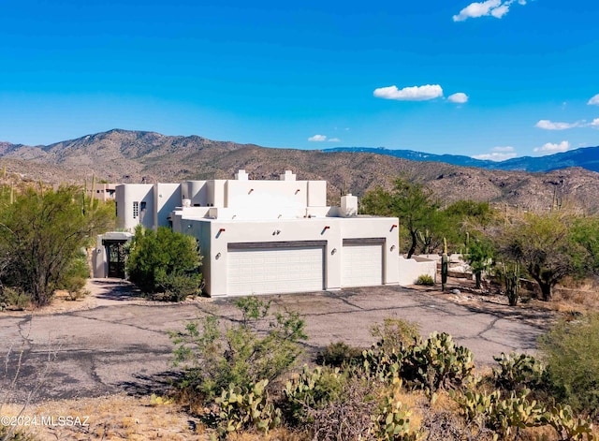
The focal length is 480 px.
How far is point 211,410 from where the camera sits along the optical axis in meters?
9.80

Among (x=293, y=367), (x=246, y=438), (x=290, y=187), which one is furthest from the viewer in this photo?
(x=290, y=187)

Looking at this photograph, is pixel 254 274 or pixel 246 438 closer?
pixel 246 438

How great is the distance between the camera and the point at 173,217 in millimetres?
28672

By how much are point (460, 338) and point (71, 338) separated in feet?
39.9

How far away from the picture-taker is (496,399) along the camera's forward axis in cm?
945

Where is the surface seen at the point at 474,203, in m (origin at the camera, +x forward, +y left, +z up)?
(46.84, -17.02, 1.63)

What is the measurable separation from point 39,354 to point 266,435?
7.70 metres

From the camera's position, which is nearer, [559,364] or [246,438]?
[246,438]

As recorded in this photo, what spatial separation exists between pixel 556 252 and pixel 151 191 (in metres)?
33.6

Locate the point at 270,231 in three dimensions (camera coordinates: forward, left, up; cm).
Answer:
(2277, 135, -53)

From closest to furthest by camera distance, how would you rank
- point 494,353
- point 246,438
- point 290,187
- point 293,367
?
point 246,438 < point 293,367 < point 494,353 < point 290,187

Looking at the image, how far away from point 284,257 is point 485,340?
10417 mm

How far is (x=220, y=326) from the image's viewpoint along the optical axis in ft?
53.8

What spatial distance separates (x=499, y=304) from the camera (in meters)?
21.7

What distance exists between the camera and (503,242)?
23.0 metres

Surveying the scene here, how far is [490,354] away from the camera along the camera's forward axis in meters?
14.1

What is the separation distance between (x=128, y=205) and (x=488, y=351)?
117 ft

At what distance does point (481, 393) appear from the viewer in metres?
10.2

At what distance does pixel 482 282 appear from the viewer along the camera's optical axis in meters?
26.6

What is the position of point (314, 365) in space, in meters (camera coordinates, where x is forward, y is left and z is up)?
(12.51, -0.38, -3.76)

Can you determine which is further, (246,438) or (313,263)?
(313,263)

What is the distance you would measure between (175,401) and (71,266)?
40.9 feet
